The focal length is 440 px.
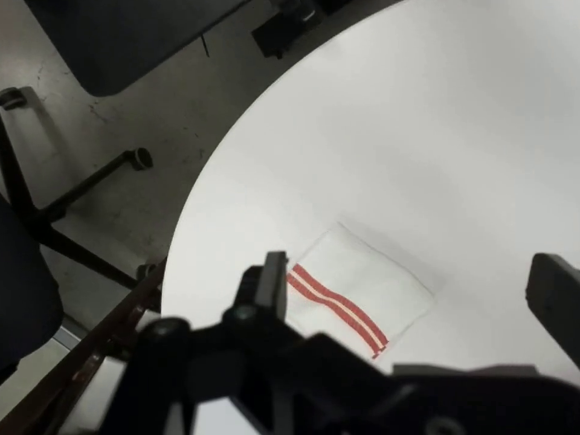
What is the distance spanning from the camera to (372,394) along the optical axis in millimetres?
81

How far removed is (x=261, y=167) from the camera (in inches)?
19.58

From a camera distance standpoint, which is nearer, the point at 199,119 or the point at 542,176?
the point at 542,176

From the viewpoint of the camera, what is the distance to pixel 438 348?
51.0 cm

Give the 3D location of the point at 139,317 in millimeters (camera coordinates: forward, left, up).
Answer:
(1079, 355, -237)

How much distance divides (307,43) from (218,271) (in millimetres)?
782

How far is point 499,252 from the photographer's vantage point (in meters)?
0.459

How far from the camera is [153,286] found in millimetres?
1106

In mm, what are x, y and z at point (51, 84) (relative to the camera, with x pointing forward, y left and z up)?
(1308, 672, 375)

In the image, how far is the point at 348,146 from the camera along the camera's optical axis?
46.5 centimetres

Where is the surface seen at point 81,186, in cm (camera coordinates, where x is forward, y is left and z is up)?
(127.7, 57.5, 8.5)

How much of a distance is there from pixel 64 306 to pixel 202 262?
1268mm

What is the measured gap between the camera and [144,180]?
4.435ft

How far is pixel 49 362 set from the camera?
159.2 cm

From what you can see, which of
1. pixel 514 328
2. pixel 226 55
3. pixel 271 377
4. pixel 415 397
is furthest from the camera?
pixel 226 55

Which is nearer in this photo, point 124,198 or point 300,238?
point 300,238

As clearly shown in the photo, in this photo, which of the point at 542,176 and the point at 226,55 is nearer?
the point at 542,176

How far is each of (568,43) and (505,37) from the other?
0.183 feet

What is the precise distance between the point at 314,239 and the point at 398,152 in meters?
0.138

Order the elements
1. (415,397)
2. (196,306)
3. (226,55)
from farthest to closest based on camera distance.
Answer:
(226,55), (196,306), (415,397)

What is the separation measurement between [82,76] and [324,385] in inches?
17.71

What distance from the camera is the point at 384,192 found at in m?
0.472

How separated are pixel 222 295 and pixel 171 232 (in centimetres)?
87.5
